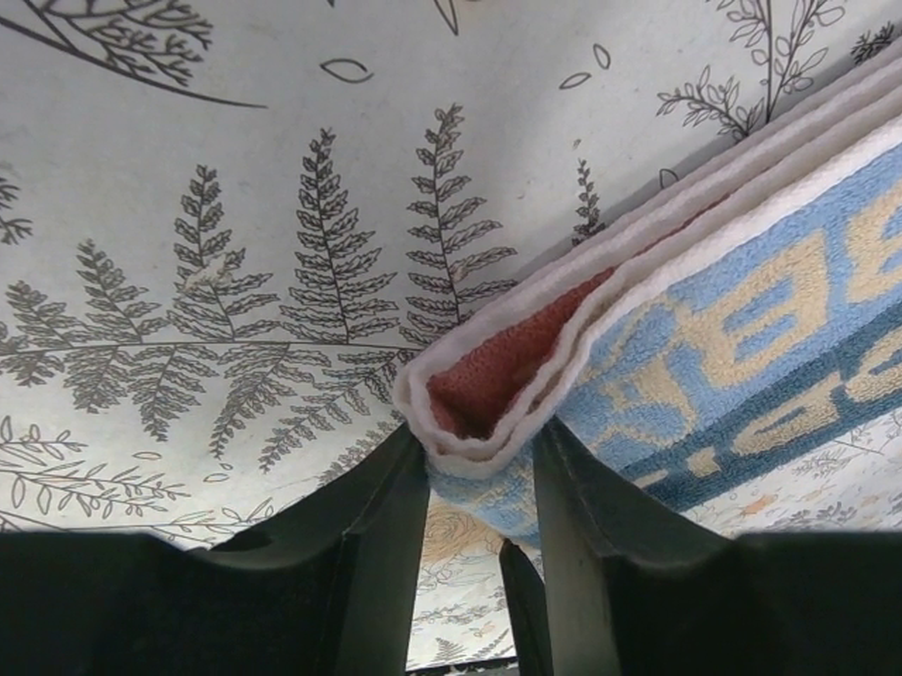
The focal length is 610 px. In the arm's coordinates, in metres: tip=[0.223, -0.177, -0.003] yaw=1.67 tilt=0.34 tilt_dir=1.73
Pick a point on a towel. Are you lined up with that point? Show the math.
Towel: at (850, 264)
Going straight down, the gripper lands at: (473, 407)
Offset right in the image ~ 0.086 m
Offset up in the image ~ 0.035 m
Image right, in the arm's axes = (cos(yaw), sin(yaw)) = (cos(1.67), sin(1.67)) = (-0.099, 0.995)
Image up, in the arm's axes = (-sin(yaw), cos(yaw)) = (-0.995, -0.099)
Move = offset right * image right + offset up * image up = 0.086 * (-0.099, 0.995) + 0.035 * (-0.995, -0.099) = (-0.043, 0.082) m
New position = tip + move = (0.223, -0.177) + (-0.043, 0.082) = (0.180, -0.095) m
Length of the move = sqrt((-0.043)**2 + 0.082**2) = 0.093 m
Lined up (within 0.02 m)? 0.093 >= 0.02, so no
